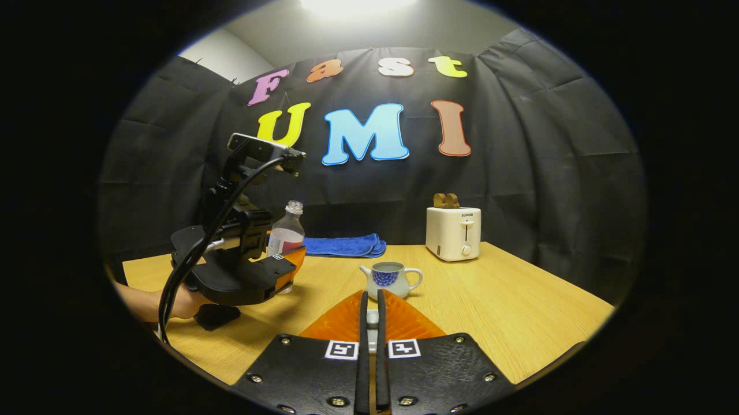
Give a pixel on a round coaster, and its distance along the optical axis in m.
Round coaster not found.
Which is the closer of the two, pixel (297, 307) or pixel (439, 221)?
Pixel (297, 307).
Estimate the camera's range to pixel (277, 90). (in m)
Roughly 0.774 m.
How far does the camera sit from the folded blue towel, in m?
Roughly 0.610 m.
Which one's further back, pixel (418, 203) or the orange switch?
No orange switch in view.
Find the white toaster. Give the pixel, then the depth in m.
(453, 233), 0.458 m
